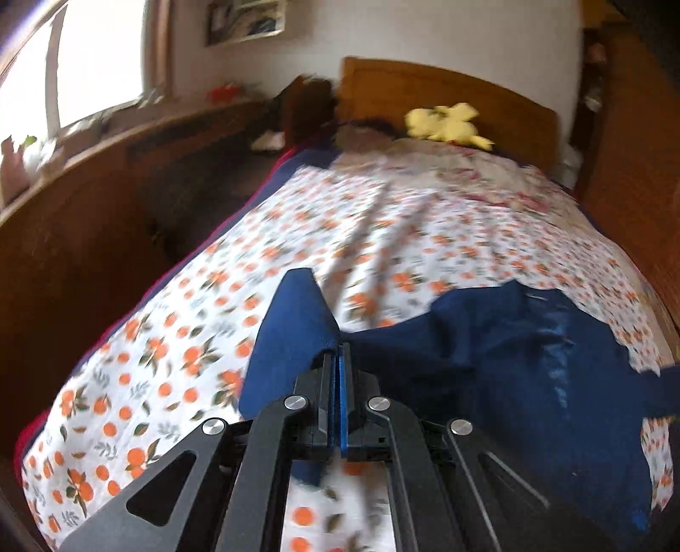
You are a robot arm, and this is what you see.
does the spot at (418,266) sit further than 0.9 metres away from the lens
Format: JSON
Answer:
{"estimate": false}
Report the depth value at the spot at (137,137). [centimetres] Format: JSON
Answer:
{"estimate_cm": 60.1}
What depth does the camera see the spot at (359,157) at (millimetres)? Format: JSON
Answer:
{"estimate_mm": 985}
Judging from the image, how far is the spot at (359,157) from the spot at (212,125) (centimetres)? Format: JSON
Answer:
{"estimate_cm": 72.3}
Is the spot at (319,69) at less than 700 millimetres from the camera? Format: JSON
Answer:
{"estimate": false}
